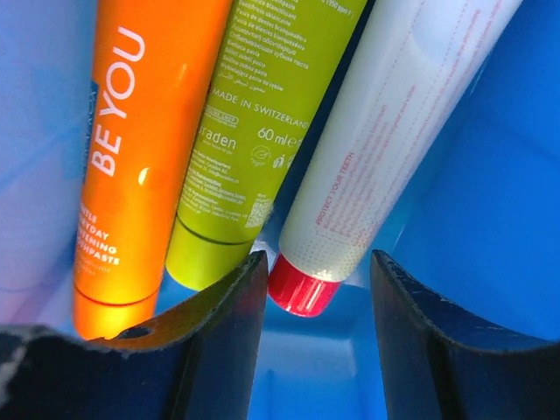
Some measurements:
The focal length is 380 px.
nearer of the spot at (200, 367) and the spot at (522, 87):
The spot at (200, 367)
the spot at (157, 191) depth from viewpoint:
0.12 m
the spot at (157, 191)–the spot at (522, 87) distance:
0.12 m
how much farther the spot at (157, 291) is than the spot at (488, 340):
0.09 m
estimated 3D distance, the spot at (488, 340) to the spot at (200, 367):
0.05 m
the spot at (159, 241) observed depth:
0.13 m
